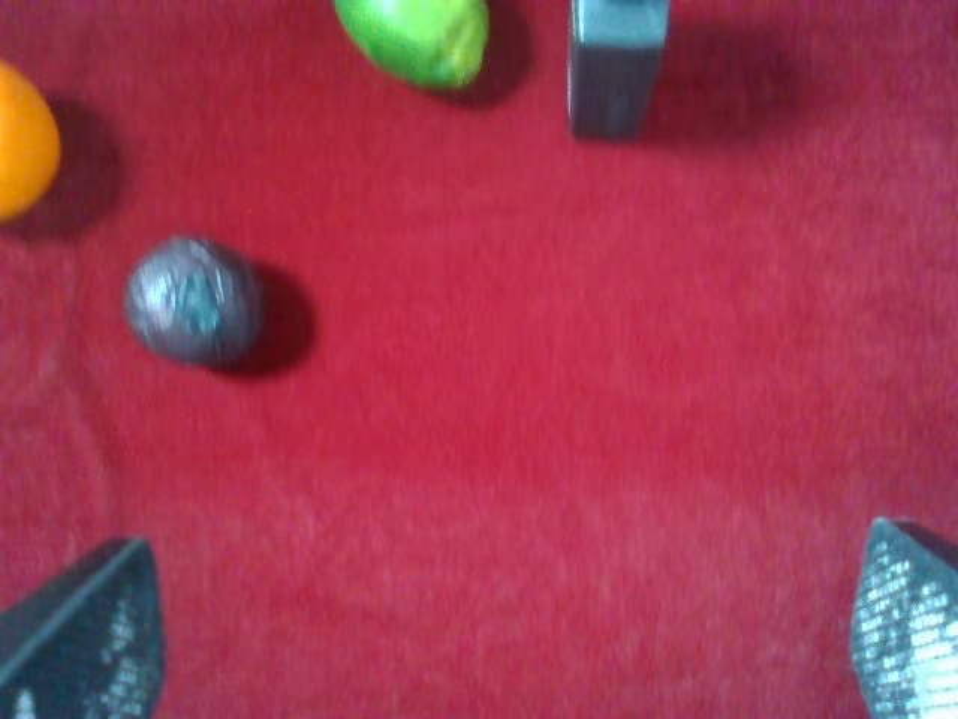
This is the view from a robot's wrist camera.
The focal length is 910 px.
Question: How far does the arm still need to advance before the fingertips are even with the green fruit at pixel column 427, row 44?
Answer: Roughly 12.9 in.

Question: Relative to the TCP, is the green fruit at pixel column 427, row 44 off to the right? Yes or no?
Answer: No.

